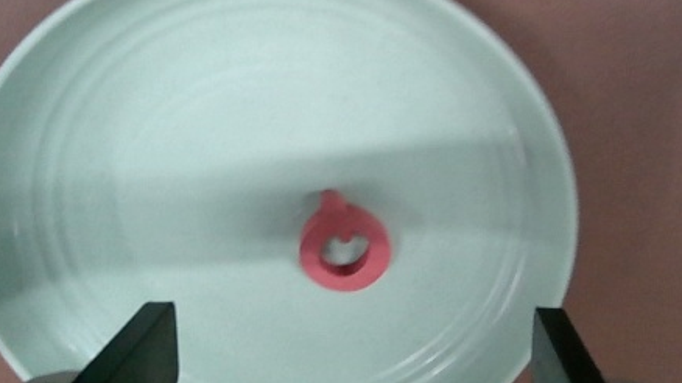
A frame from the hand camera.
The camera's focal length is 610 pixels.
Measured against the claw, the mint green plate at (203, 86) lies left.
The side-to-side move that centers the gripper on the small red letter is 0.009 metres to the left.
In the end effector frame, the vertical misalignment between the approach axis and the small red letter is 0.003 metres up.
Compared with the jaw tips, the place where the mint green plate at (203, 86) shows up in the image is higher.
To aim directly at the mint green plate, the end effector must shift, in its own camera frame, up.
